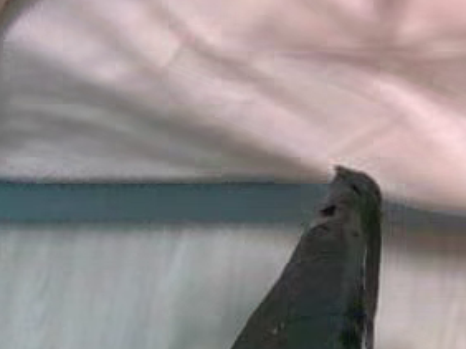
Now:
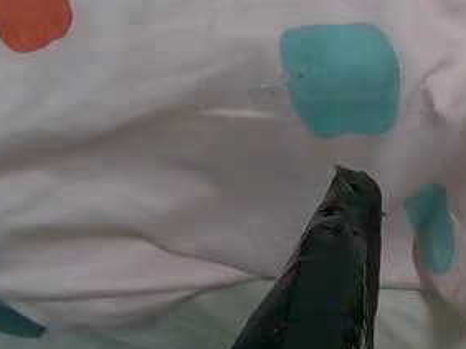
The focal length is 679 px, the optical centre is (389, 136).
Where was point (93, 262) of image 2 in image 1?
out of view
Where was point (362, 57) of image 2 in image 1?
out of view
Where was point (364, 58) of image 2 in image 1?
out of view
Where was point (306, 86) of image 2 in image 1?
out of view
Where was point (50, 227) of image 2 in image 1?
out of view
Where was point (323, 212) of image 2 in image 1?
on the gripper
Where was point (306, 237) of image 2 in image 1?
on the gripper
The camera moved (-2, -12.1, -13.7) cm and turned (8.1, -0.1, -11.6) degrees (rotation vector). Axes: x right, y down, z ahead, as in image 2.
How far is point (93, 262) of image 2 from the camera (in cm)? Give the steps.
Match in image 1: out of view, so can't triangulate
Depth by eye ~ 33.8 cm
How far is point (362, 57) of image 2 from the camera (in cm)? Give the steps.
Match in image 1: out of view, so can't triangulate
Depth by eye ~ 27.0 cm
